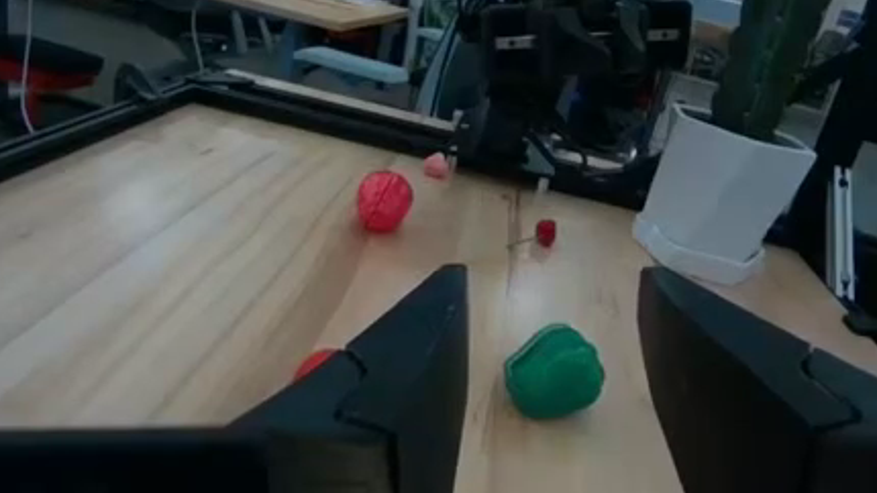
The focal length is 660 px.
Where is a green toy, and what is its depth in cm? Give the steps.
Pixel: (555, 375)
Opposite edges: (510, 395), (596, 352)
Size in the image = √((596 − 510)² + (395 − 352)²) = 96 px
Actual size ≈ 5.6 cm
Depth = focal length × actual size ÷ size in the image = 660 × 5.6 ÷ 96 = 38.5 cm
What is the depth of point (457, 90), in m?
1.54
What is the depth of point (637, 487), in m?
0.34
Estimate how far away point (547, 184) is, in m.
0.78
